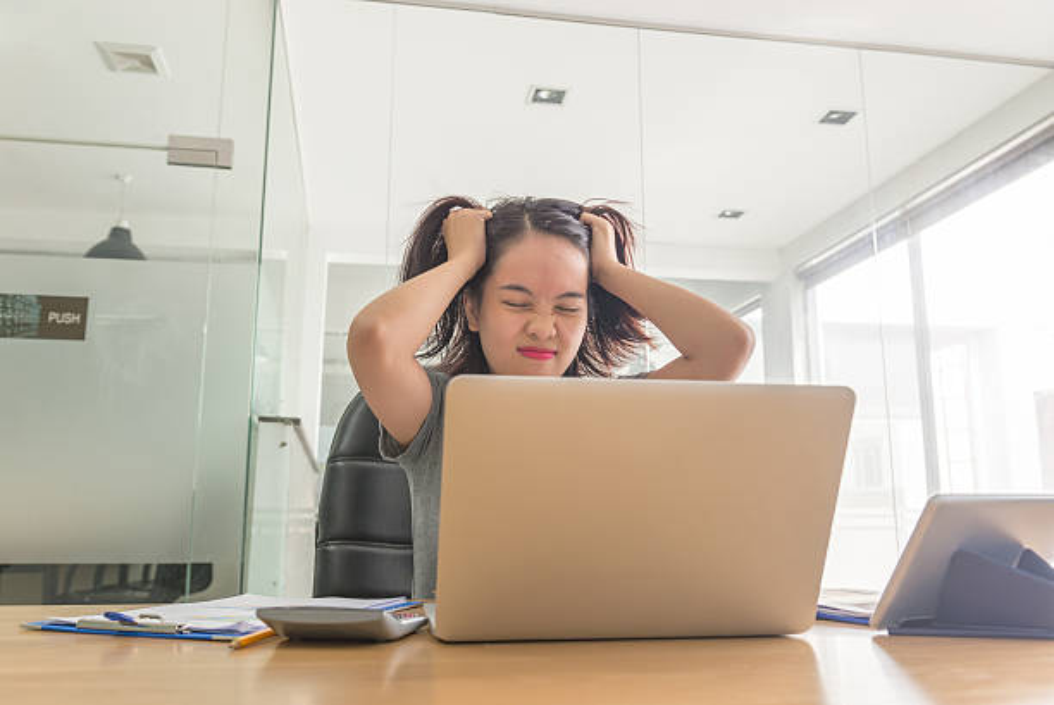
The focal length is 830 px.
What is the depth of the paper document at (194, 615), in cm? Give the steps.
Edges: (29, 626), (405, 597)
Actual span parallel to the image plane ≈ 32.9 cm
Span in the image = √((405 − 29)² + (626 − 597)²) = 377 px
Distance from the camera = focal length × actual span ÷ span in the image = 830 × 32.9 ÷ 377 = 72.4 cm
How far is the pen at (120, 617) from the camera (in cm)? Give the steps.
Edges: (103, 613), (135, 621)
Actual span parallel to the image plane ≈ 2.7 cm
Span in the image = √((135 − 103)² + (621 − 613)²) = 33 px
Distance from the camera = focal length × actual span ÷ span in the image = 830 × 2.7 ÷ 33 = 67.9 cm
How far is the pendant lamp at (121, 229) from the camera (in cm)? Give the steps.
Edges: (117, 174), (117, 260)
Actual span parallel to the image plane ≈ 22.1 cm
Span in the image = 260 − 174 = 86 px
Distance from the camera = focal length × actual span ÷ span in the image = 830 × 22.1 ÷ 86 = 213.3 cm
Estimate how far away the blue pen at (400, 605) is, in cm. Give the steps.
Edges: (383, 607), (423, 604)
Actual span parallel to the image plane ≈ 3.7 cm
Span in the image = √((423 − 383)² + (607 − 604)²) = 40 px
Distance from the camera = focal length × actual span ÷ span in the image = 830 × 3.7 ÷ 40 = 76.8 cm
